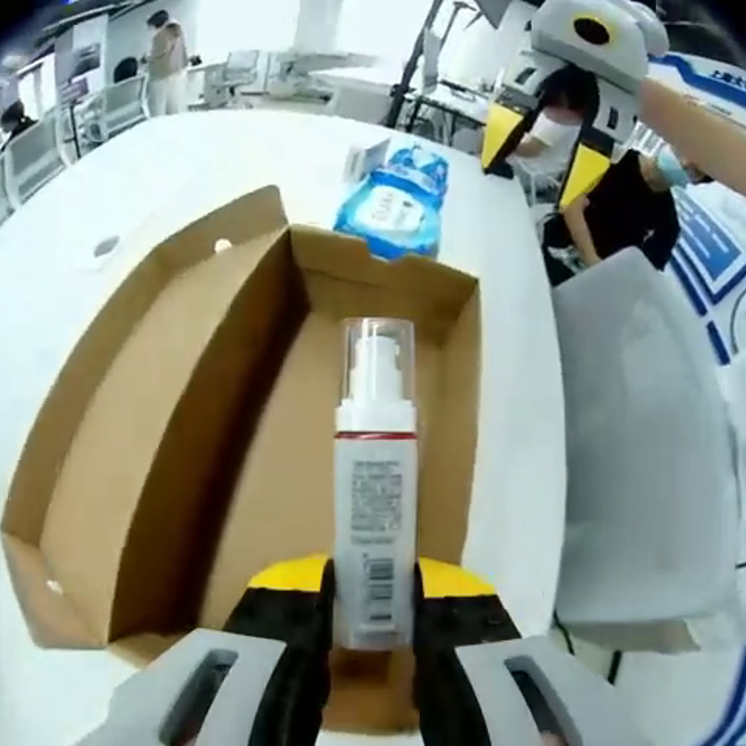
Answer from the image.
How wide is the white pump bottle, for grasping purposes? Use inches. Round it. -> 1
Of the two, the shoe box and the blue soft pack, which is closest to the camera? -> shoe box
